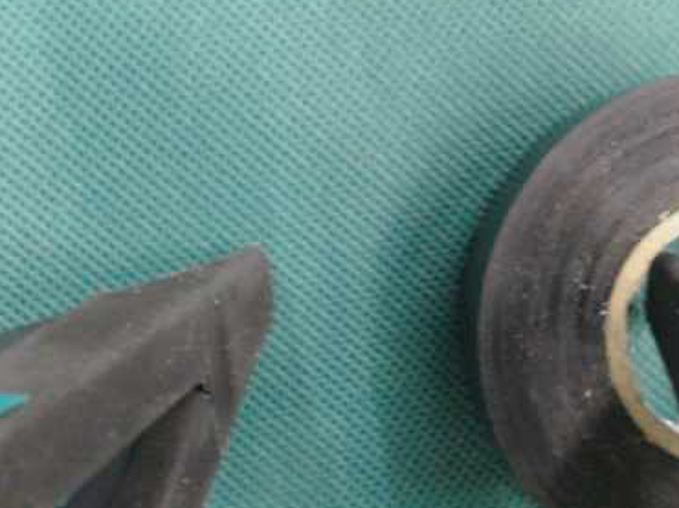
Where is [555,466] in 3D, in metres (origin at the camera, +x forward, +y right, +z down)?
(0.152, 0.028, 0.028)

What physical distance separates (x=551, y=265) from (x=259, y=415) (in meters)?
0.05

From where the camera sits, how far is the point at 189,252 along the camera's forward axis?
164 millimetres

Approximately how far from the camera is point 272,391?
16.6cm

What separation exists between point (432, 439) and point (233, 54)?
2.42 inches

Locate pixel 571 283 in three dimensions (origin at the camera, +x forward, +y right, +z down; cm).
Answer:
(15.0, 3.0, 0.4)

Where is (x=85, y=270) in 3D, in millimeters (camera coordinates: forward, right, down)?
(163, -35, 2)

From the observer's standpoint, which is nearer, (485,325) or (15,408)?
(15,408)

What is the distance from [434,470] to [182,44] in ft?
0.23

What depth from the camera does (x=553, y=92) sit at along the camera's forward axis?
0.17 meters

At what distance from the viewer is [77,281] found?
16.3cm

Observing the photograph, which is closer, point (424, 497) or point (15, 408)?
point (15, 408)

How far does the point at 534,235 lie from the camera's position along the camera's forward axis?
0.15 m

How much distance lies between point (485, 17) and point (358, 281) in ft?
0.14

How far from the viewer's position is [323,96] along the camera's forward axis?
0.17m

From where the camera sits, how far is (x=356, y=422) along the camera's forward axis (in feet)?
0.55

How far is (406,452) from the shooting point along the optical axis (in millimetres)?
168

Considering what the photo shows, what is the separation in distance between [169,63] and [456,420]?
6.5 cm

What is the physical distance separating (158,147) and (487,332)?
0.05 metres

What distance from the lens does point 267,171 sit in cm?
16.5

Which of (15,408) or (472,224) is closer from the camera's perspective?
(15,408)
